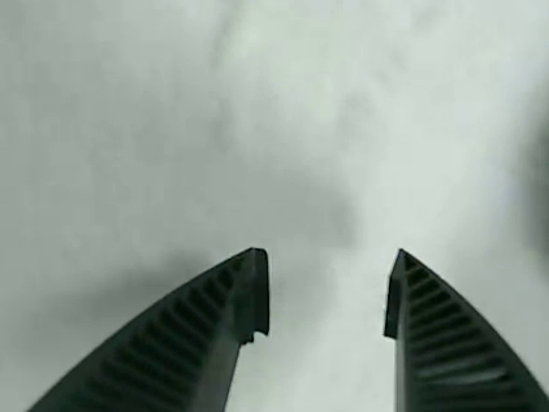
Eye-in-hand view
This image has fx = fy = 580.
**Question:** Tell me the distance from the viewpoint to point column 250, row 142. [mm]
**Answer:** 135 mm

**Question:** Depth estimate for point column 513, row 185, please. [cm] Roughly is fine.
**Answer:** 15 cm

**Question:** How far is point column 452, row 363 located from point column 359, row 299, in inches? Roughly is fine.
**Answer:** 2 in

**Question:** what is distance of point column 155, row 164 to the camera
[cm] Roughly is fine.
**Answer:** 13 cm

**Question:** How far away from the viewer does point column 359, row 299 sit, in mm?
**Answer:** 140 mm

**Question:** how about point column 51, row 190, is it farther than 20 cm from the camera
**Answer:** No

